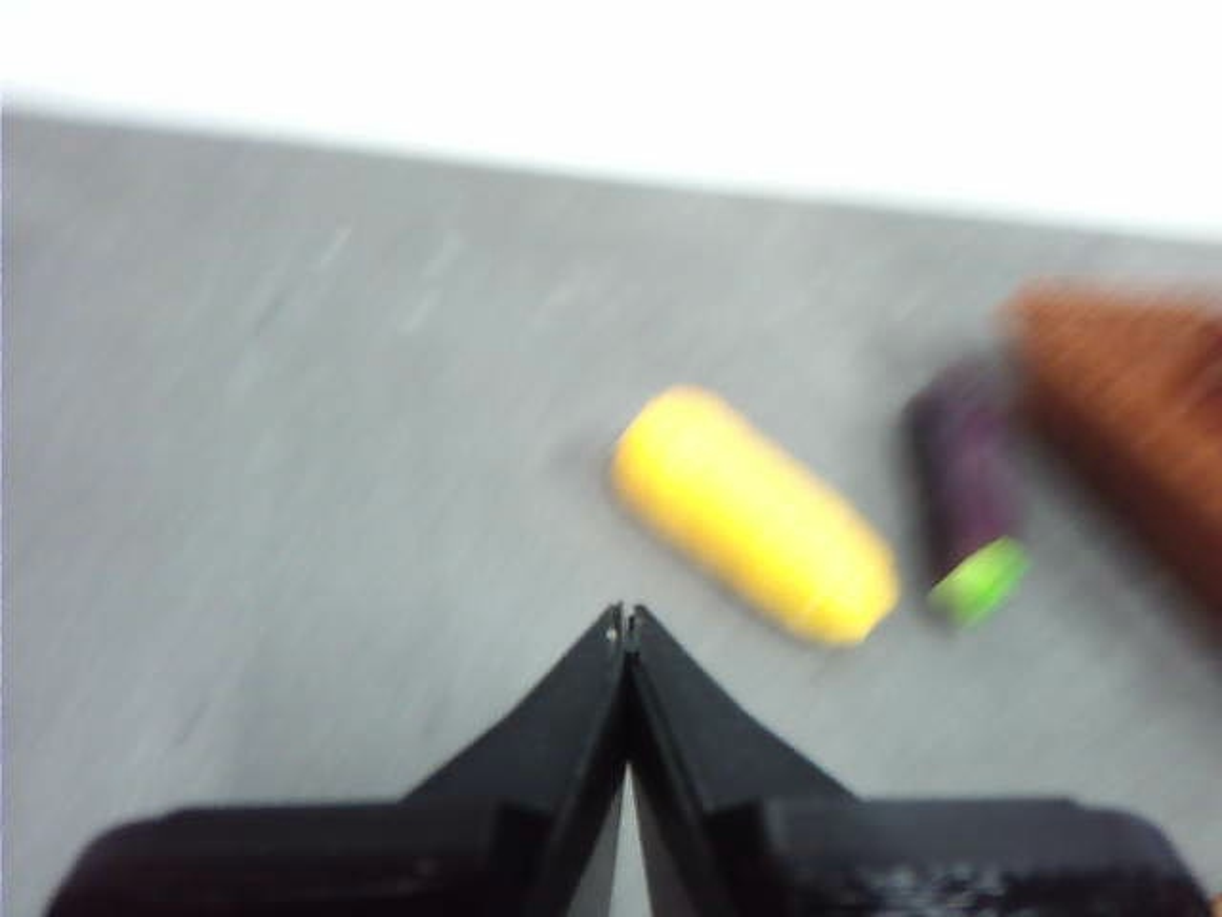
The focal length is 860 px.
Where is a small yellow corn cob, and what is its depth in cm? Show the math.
Position in the image: (755, 512)
Opposite edges: (633, 422), (880, 620)
Apparent span = sqrt((880 - 633)^2 + (620 - 422)^2) = 317 px
True span: about 12.9 cm
Depth = focal length * true span / apparent span = 860 * 12.9 / 317 = 35.0 cm
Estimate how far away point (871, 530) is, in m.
0.404
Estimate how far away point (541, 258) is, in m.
0.562
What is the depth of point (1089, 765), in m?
0.318
